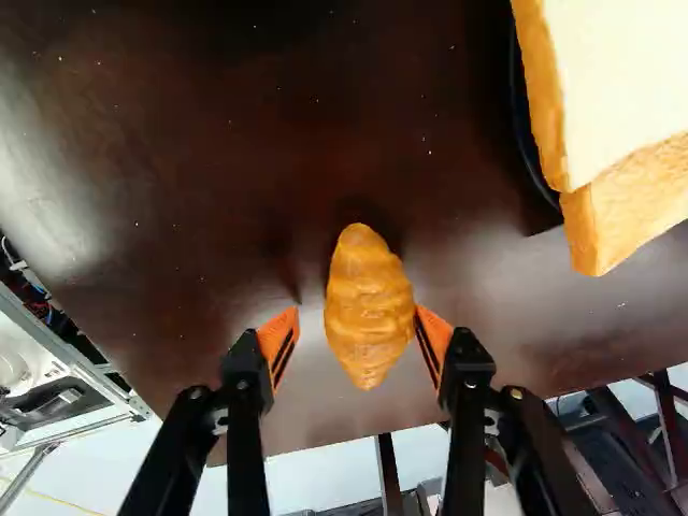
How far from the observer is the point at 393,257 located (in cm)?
16.2

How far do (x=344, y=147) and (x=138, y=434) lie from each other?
6.904 ft

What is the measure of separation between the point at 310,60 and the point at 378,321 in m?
0.147

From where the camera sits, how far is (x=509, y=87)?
0.139 meters

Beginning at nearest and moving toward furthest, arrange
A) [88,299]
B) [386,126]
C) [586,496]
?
[586,496]
[386,126]
[88,299]

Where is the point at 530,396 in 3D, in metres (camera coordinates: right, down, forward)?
(0.078, 0.056, 0.113)

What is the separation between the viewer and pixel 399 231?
176 millimetres

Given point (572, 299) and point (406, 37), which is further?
point (572, 299)

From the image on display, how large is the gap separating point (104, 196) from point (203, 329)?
0.107m

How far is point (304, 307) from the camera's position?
19.8 cm

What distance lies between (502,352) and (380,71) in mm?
256

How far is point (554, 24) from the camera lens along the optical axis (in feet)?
0.316

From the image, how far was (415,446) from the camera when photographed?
195.0 centimetres

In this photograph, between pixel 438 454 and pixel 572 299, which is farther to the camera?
pixel 438 454

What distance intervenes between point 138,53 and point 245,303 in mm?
150

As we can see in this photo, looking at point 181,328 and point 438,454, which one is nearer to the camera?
point 181,328

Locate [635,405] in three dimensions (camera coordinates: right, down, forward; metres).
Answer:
(2.317, 1.120, 2.004)

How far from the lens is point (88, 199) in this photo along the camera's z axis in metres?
0.143

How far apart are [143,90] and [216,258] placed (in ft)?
0.312

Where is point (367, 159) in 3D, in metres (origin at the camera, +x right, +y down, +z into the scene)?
(0.007, -0.065, 0.151)

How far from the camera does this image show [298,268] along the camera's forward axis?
181 millimetres

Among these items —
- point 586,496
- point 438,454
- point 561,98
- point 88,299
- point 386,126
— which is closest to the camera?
point 586,496

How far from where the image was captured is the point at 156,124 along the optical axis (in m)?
0.130
